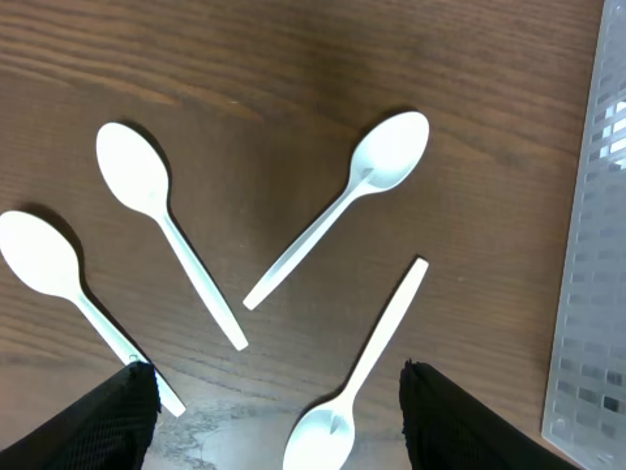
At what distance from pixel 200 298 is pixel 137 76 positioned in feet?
0.523

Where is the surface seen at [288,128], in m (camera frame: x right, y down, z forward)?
(-0.017, -0.073, 0.290)

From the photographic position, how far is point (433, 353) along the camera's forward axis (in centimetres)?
28.4

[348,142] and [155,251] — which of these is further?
[348,142]

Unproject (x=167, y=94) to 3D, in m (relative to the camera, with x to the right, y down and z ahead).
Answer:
(-0.101, -0.097, 0.284)

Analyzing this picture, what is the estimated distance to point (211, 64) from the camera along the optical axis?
0.289 metres

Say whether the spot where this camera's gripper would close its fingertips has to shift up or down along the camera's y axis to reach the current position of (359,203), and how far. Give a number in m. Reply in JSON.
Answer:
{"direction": "up", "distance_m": 0.055}

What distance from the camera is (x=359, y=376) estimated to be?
0.906 ft

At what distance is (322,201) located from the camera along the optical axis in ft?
0.941

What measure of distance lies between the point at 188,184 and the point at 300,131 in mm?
84

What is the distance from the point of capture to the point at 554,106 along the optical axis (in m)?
0.311

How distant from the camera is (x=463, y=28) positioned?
0.310 metres

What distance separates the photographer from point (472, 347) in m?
0.287

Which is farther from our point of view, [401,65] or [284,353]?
[401,65]

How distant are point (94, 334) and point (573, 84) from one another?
370mm

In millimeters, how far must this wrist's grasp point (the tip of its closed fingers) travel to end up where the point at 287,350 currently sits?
184

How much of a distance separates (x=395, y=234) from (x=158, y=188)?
160 millimetres

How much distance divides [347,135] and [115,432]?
9.90 inches

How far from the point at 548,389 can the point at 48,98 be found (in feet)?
1.271

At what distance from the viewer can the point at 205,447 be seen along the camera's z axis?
0.262 m

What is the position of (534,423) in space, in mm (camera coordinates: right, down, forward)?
(142, 122, 285)

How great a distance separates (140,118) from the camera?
0.920 feet

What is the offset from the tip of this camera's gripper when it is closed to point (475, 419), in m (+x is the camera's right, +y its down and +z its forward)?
(0.035, -0.005, -0.026)

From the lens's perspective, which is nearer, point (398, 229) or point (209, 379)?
point (209, 379)

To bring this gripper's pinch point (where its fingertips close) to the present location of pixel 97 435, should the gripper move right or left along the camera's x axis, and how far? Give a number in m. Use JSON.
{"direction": "left", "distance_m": 0.025}
